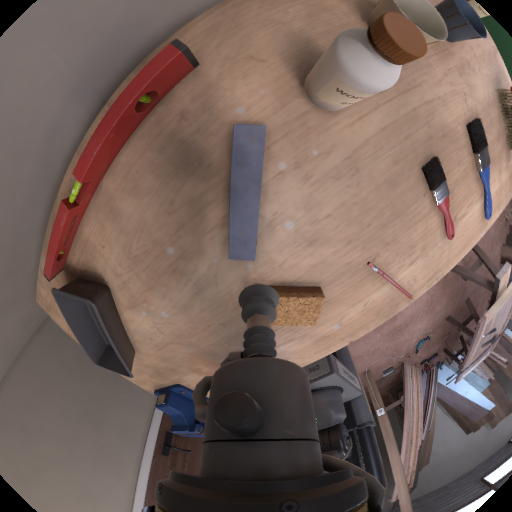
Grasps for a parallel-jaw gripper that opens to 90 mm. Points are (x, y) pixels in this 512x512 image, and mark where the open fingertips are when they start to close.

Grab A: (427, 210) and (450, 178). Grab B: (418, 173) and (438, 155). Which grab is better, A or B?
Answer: A

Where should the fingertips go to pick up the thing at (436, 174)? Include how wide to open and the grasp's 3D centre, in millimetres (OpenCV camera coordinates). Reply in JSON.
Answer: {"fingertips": [[429, 212], [450, 182]], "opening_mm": 73, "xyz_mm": [304, -97, 226]}

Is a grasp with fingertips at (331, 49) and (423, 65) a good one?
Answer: Yes

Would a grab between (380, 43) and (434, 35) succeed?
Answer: No

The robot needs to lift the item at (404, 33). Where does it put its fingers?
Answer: [[346, 23], [404, 85]]

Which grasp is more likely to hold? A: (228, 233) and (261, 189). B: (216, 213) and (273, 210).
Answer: B

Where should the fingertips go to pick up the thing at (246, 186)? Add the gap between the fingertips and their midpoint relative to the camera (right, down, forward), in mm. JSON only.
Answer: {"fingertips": [[221, 194], [269, 197]], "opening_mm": 58, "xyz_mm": [-13, -73, 238]}

